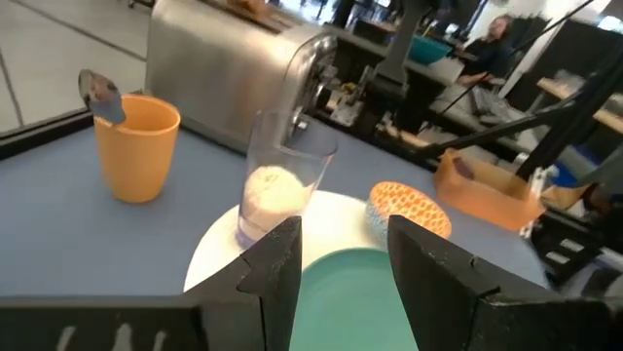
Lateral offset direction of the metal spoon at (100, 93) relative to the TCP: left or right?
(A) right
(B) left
(B) left
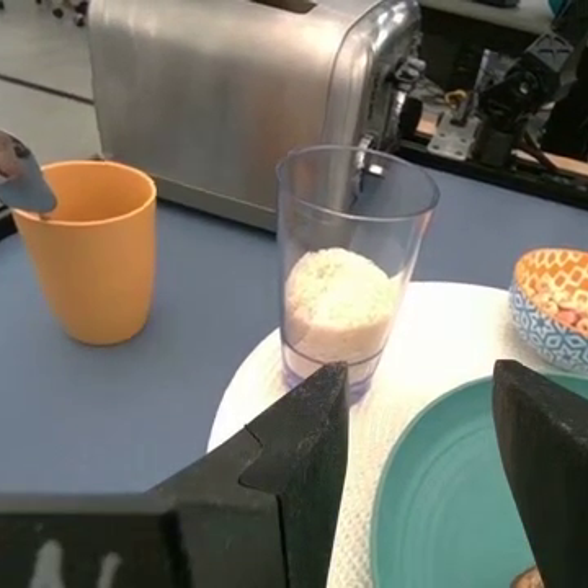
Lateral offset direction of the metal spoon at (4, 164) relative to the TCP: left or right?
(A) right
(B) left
(B) left
